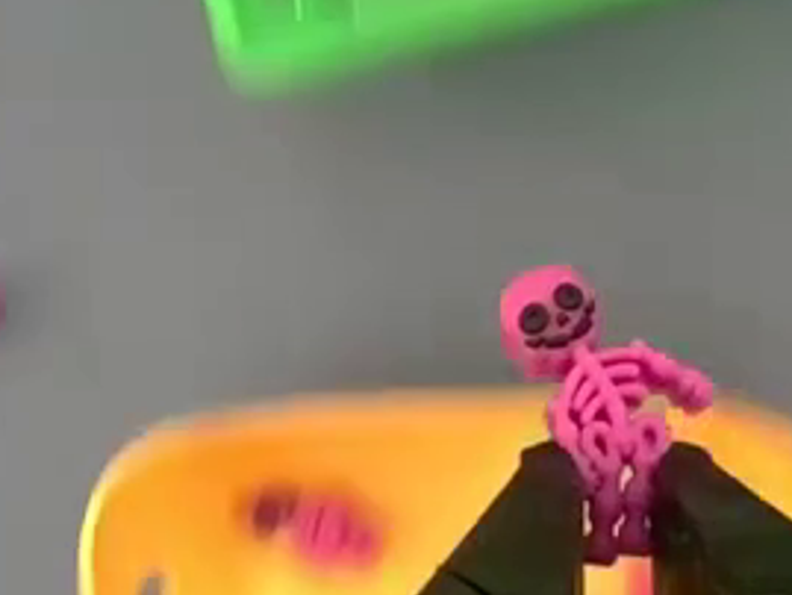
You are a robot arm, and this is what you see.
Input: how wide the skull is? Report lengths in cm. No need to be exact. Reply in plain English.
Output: The skull measures 1 centimetre across.
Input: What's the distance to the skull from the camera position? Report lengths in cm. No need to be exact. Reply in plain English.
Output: In this image, the depth of the skull is roughly 11 centimetres.
